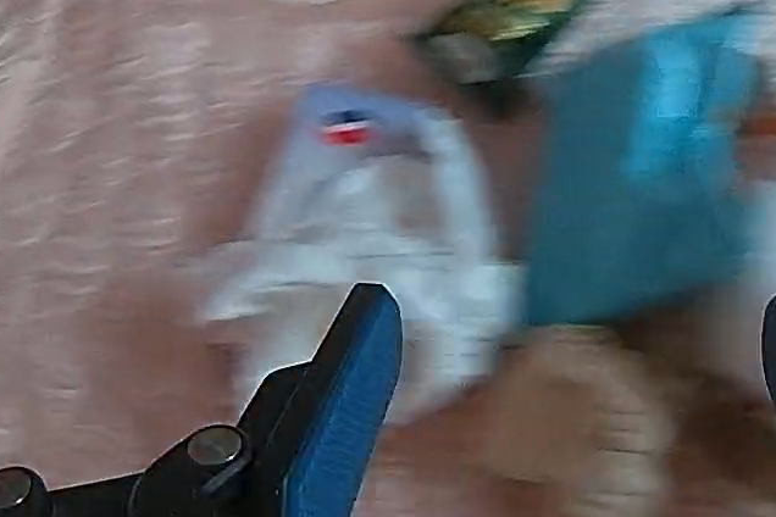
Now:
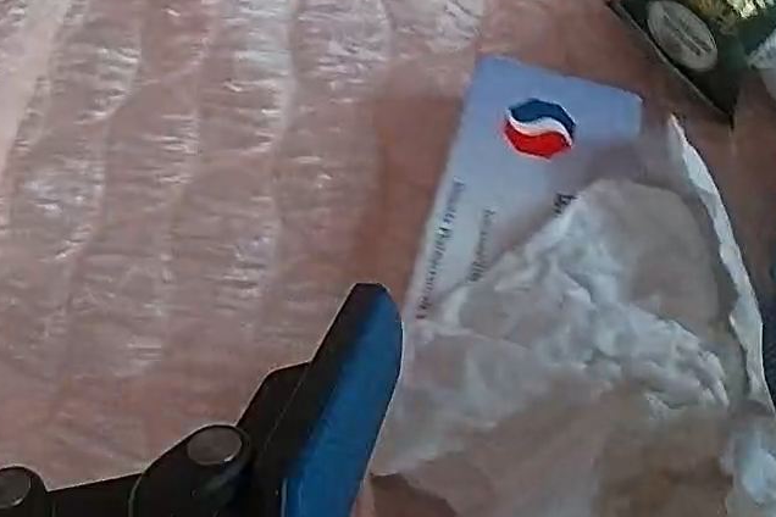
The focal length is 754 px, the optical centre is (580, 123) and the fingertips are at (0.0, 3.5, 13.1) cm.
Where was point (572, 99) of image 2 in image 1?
[377, 108]
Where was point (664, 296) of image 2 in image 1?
[414, 229]
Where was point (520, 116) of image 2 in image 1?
[330, 121]
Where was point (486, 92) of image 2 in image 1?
[315, 108]
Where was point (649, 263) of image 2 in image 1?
[404, 204]
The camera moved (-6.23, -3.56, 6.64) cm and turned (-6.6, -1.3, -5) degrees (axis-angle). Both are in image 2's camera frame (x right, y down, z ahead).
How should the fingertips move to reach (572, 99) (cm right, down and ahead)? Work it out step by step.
In image 1: (377, 108)
Lens distortion: small
With the camera's turn undone = (377, 108) rotated by (6.6, 1.3, 5) degrees = (399, 4)
Shift in x = 399 − 572 = -173 px
Pixels from centre = 399 − 580 = -181 px
Depth = (focal length × move right − pixels from centre × move ahead) / shift = (754 × (-6.23) − (-181) × 6.64) / (-173) = (-4697.42 − (-1201.84)) / (-173) = -3495.58 / (-173) = 20.2 cm
Right of the camera = (x − centre x) × depth / focal length = (572 − 580) × 20.2 / 754 = -0.2 cm
Down from the camera = (y − centre y) × depth / focal length = (99 − 123) × 20.2 / 754 = -0.6 cm
From the fingertips = (right, down, depth) − fingertips = (-0.2, -0.6, 20.2) − (0.0, 3.5, 13.1) = (-0.2, -4.1, 7.1) cm
Would the fingertips close on that exact spot? no
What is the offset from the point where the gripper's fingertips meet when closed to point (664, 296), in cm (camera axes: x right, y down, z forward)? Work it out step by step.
In image 1: (414, 229)
Lens distortion: small
With the camera's turn undone = (414, 229) rotated by (6.6, 1.3, 5) degrees = (428, 127)
Shift in x = 428 − 664 = -236 px
Pixels from centre = 428 − 580 = -152 px
Depth = (focal length × move right − pixels from centre × move ahead) / shift = (754 × (-6.23) − (-152) × 6.64) / (-236) = (-4697.42 − (-1009.28)) / (-236) = -3688.14 / (-236) = 15.6 cm
Right of the camera = (x − centre x) × depth / focal length = (664 − 580) × 15.6 / 754 = 1.7 cm
Down from the camera = (y − centre y) × depth / focal length = (296 − 123) × 15.6 / 754 = 3.6 cm
From the fingertips = (right, down, depth) − fingertips = (1.7, 3.6, 15.6) − (0.0, 3.5, 13.1) = (1.7, 0.1, 2.5) cm
Would the fingertips close on that exact spot? no
